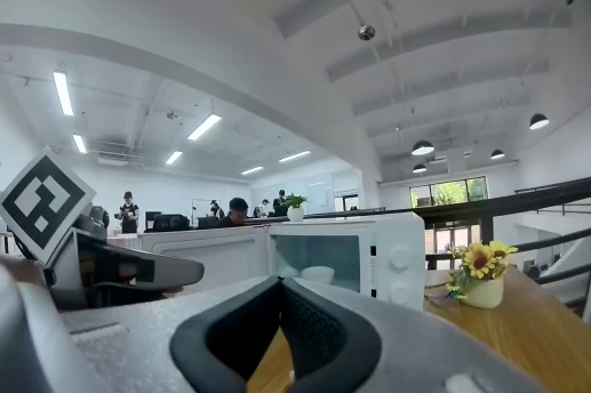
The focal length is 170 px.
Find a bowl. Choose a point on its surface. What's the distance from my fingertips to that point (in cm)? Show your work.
Where the fingertips would meet: pixel (273, 275), depth ≈ 10.7 cm
Bowl: pixel (318, 275), depth ≈ 49.4 cm
Ahead = object depth - fingertip depth = 49.4 - 10.7 = 38.7 cm
Right of the fingertips ≈ 11.1 cm
Down from the fingertips ≈ 19.7 cm
Total distance = √(ahead² + right² + down²) = √(38.7² + 11.1² + 19.7²) = 44.8 cm
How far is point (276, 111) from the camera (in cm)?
183.7
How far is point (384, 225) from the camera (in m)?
0.320
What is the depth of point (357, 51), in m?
2.495
